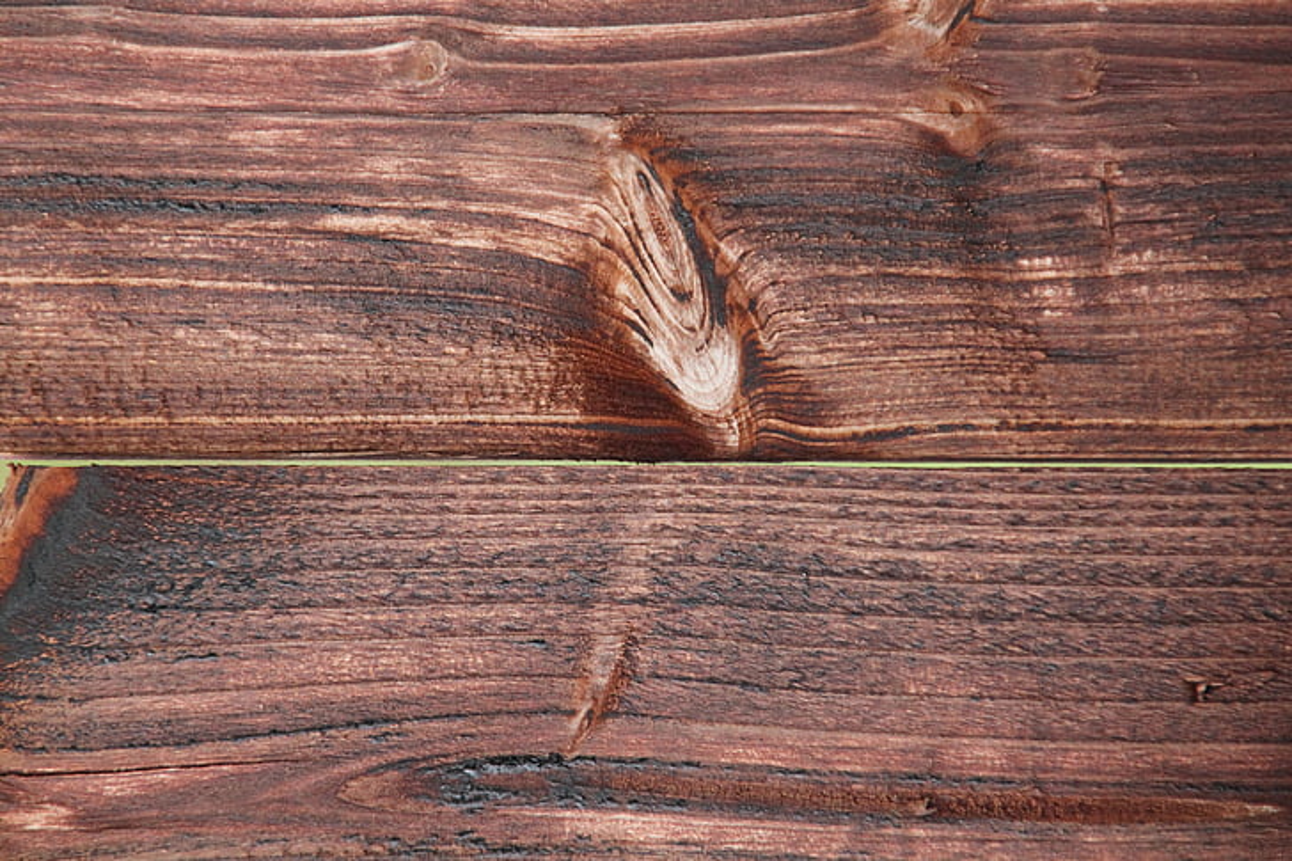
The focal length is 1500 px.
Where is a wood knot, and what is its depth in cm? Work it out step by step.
Pixel: (671, 300)
Endpoints: (611, 151), (735, 453)
Size in pixels = √((735 − 611)² + (453 − 151)²) = 326 px
Physical size ≈ 8.0 cm
Distance = focal length × physical size ÷ size in pixels = 1500 × 8.0 ÷ 326 = 36.8 cm
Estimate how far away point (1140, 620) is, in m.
0.366
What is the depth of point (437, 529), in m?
0.371
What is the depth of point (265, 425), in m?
0.372
